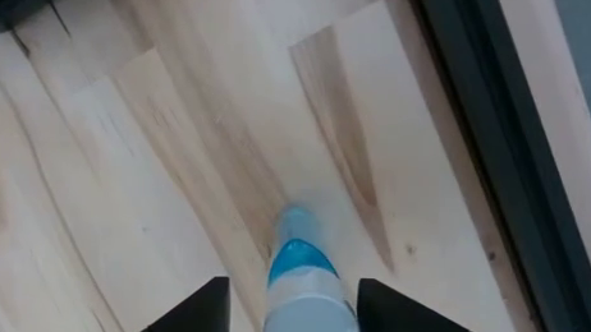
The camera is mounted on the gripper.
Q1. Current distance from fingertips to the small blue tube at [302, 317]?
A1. 0.5 in.

